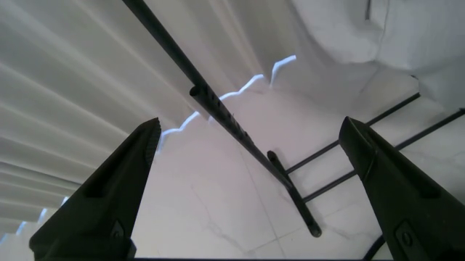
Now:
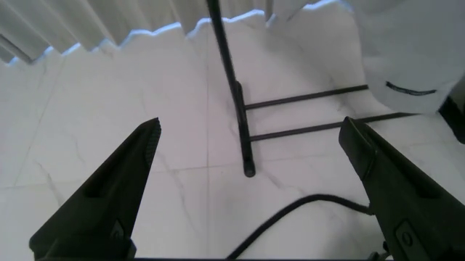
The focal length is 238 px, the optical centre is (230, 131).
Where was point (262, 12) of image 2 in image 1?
[261, 76]
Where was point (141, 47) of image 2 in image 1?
[175, 144]
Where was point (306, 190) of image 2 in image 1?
[373, 233]
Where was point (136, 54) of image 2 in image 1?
[174, 152]
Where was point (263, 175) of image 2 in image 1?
[329, 231]
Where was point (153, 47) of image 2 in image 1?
[185, 141]
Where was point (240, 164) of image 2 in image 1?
[305, 227]
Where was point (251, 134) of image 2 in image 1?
[302, 196]
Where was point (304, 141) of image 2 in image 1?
[352, 186]
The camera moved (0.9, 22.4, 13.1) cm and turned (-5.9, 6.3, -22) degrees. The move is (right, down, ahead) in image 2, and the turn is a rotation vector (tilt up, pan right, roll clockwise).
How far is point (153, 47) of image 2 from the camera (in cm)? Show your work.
Match in image 1: (185, 141)
Lens distortion: small
Corrected for the turn = (185, 141) rotated by (5.9, -6.3, 22) degrees = (162, 94)
Parallax in y = 94 - 47 = 47 px
Pixels from centre = 94 - 131 = -37 px
Depth = (focal length · move down - pixels from centre · move ahead) / parallax = (238 · 22.4 - (-37) · 13.1) / 47 = (5331.2 - (-484.7)) / 47 = 5815.9 / 47 = 123.7 cm
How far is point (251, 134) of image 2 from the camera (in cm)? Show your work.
Match in image 1: (302, 196)
Lens distortion: small
Corrected for the turn = (302, 196) rotated by (5.9, -6.3, 22) degrees = (250, 186)
Parallax in y = 186 - 134 = 52 px
Pixels from centre = 186 - 131 = 55 px
Depth = (focal length · move down - pixels from centre · move ahead) / parallax = (238 · 22.4 - 55 · 13.1) / 52 = (5331.2 - 720.5) / 52 = 4610.7 / 52 = 88.7 cm
